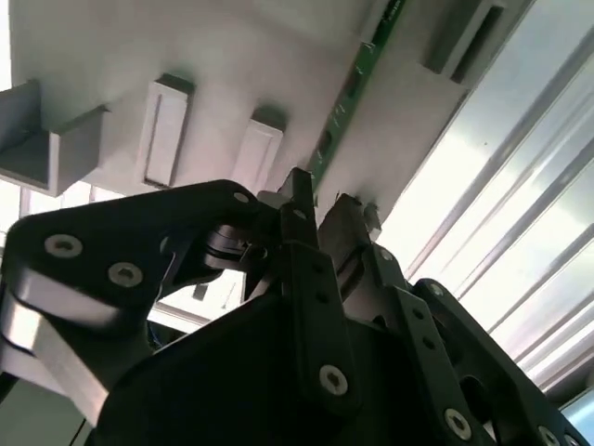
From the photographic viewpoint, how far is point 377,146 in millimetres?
189

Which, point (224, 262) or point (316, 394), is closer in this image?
point (316, 394)

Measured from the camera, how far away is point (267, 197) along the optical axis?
0.131 meters

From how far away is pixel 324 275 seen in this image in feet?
0.302

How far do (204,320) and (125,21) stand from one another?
0.197 m

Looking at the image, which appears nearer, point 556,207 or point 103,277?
point 103,277

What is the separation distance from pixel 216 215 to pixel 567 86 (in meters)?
0.180

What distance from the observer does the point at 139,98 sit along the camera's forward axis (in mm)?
181

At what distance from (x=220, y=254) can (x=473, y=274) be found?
7.44 inches

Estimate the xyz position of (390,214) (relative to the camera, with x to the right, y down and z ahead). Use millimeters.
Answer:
(55, -4, 216)

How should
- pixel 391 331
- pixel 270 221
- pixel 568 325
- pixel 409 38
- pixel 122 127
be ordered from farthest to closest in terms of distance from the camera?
1. pixel 568 325
2. pixel 122 127
3. pixel 409 38
4. pixel 270 221
5. pixel 391 331

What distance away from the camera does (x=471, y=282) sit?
0.240m

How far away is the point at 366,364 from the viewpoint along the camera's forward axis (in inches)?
3.15

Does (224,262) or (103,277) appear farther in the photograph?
(224,262)

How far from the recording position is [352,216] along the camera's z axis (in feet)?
0.476

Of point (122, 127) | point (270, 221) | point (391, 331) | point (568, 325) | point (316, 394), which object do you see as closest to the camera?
point (316, 394)

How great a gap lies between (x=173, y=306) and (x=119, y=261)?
0.205 m

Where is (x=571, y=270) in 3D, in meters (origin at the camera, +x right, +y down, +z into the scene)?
(0.175, 0.032, 0.231)

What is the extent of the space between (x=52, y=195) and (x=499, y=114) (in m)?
0.219

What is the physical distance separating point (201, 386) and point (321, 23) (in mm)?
154

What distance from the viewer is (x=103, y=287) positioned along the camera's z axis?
68mm

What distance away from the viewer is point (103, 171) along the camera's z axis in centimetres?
20.3

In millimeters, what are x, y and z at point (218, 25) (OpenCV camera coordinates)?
(-34, -87, 163)
